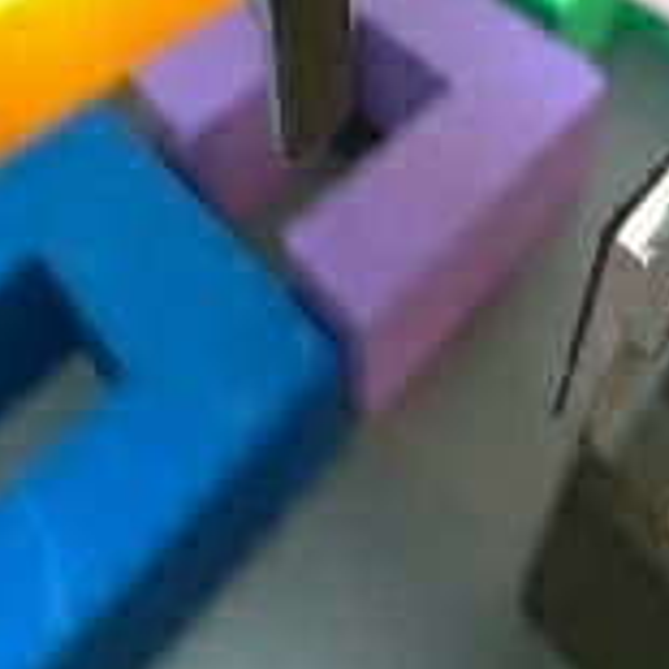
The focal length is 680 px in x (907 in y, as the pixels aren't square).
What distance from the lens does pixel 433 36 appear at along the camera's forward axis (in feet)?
0.677

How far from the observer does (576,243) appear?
0.671ft

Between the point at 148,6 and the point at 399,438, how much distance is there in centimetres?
15.1

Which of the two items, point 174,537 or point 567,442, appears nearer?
point 174,537

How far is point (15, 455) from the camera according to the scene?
0.588 ft

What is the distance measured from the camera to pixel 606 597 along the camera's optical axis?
12.1 centimetres

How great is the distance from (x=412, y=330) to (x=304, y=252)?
0.031 m

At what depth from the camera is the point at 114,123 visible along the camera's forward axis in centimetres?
19.2

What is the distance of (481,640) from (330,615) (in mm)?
35

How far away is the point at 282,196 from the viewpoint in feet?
0.721

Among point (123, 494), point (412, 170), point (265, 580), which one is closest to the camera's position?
point (123, 494)

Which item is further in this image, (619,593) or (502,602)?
(502,602)

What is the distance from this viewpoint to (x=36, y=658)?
12.3 cm

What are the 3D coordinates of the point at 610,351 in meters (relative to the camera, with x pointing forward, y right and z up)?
(0.118, 0.050, -0.002)

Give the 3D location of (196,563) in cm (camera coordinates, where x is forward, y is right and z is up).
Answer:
(14.5, -2.9, -3.7)

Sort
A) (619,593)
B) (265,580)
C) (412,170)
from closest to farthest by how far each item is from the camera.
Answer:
(619,593)
(265,580)
(412,170)

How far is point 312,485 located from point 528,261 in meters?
0.085

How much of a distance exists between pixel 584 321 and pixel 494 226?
0.061 meters

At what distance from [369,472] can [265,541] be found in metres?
0.029

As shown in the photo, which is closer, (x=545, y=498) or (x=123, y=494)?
(x=123, y=494)

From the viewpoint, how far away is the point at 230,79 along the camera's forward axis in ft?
0.656

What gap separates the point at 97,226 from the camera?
174 mm

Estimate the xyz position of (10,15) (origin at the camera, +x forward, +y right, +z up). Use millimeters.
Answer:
(216, -97, 72)
